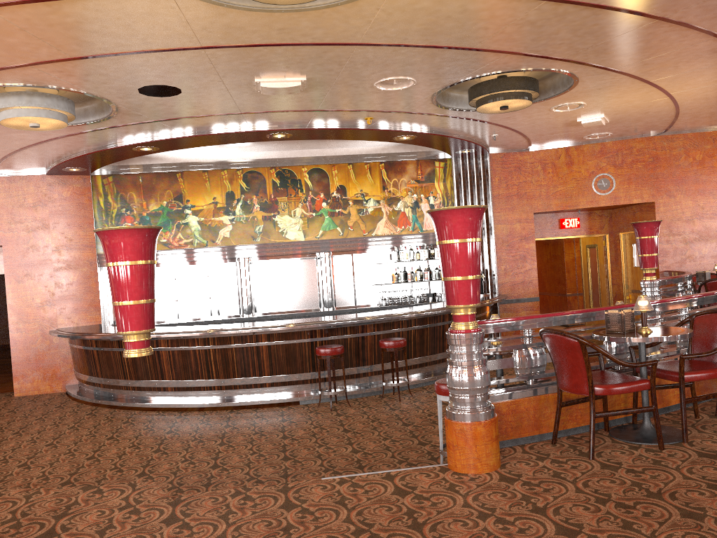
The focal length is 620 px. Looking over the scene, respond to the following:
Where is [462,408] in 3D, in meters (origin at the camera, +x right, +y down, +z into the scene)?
(0.64, 0.80, 3.81)

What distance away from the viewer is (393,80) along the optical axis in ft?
21.5

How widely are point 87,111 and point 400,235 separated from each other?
565 cm

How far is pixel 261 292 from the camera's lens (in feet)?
36.3

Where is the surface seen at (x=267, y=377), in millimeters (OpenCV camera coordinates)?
(-1170, 1284, 8009)

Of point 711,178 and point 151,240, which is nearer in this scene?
point 151,240

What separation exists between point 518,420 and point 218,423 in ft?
13.4

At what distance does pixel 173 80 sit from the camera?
234 inches

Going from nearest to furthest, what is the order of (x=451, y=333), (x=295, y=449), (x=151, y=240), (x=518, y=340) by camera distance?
(x=151, y=240), (x=451, y=333), (x=518, y=340), (x=295, y=449)

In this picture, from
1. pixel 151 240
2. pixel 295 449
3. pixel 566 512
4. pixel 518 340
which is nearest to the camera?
pixel 566 512

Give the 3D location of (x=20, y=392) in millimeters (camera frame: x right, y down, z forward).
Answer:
(-5473, 1862, 10059)

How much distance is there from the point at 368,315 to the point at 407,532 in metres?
5.28

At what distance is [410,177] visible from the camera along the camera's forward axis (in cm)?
1118

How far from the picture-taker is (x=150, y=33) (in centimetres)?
477

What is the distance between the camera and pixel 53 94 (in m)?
6.29

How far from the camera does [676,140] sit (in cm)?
1048

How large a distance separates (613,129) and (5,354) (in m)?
16.5

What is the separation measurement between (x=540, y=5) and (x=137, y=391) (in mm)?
6856

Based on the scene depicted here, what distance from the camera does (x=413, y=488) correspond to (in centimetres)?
360

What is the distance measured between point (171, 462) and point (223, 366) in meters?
2.29

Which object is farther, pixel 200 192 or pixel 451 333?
pixel 200 192

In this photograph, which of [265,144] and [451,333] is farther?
[265,144]

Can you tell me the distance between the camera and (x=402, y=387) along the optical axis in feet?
27.4
